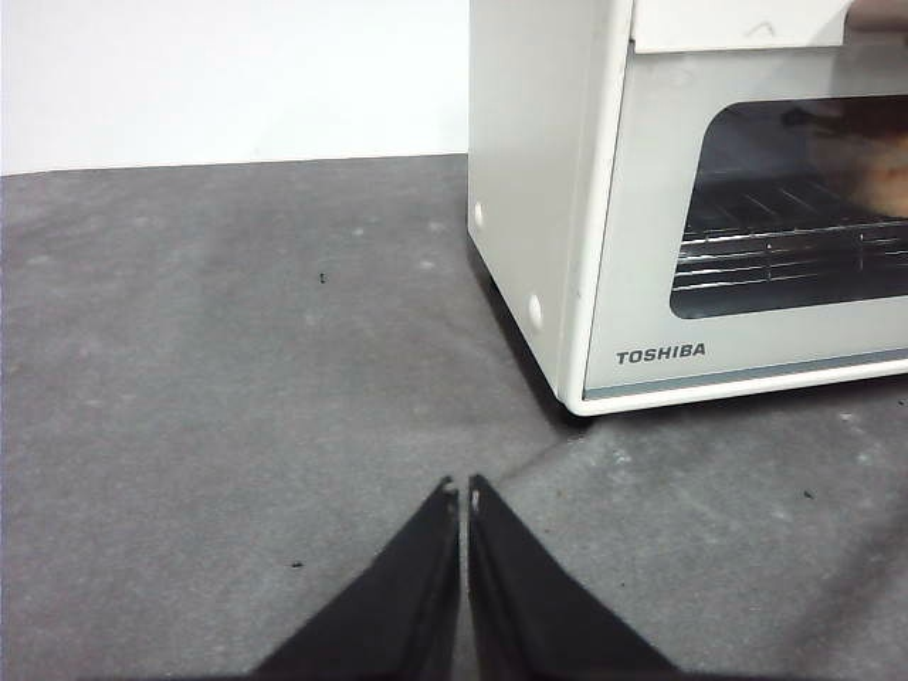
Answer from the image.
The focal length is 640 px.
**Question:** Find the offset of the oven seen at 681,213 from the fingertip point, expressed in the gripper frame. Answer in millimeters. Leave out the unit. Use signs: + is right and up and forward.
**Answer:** (+82, +32, +130)

